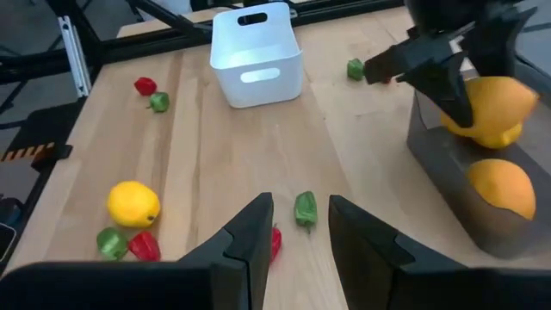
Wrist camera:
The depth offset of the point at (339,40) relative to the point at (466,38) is 29.0cm.
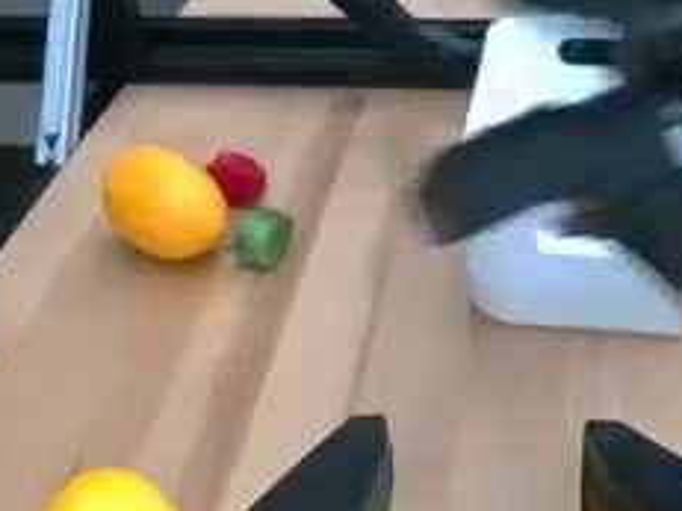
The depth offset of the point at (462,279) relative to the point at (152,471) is 8.7cm.
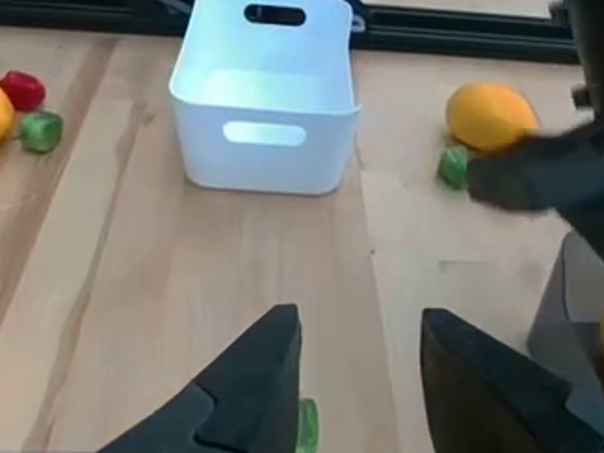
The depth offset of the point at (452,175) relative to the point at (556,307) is 14.7cm.
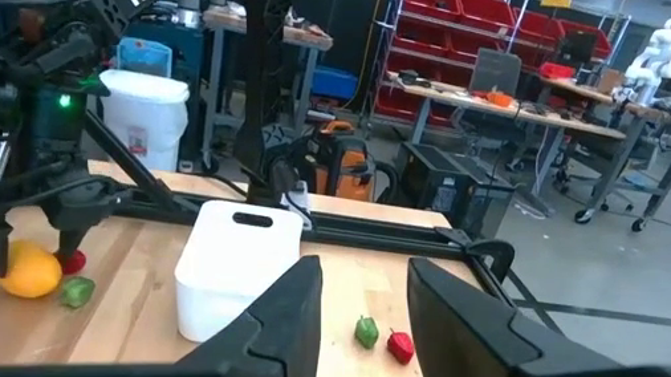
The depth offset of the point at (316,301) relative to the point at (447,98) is -335.8cm.
